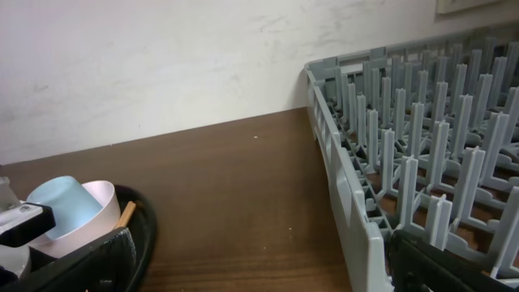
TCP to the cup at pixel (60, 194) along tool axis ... 20 centimeters
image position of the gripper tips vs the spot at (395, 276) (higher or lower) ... higher
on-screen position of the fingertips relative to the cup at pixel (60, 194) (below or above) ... below
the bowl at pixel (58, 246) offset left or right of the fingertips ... 24 centimeters to the left
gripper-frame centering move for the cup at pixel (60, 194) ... 25 centimeters to the left, 12 centimeters down
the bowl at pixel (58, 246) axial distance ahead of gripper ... 16 centimeters
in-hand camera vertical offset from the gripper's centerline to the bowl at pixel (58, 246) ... 17 centimeters down
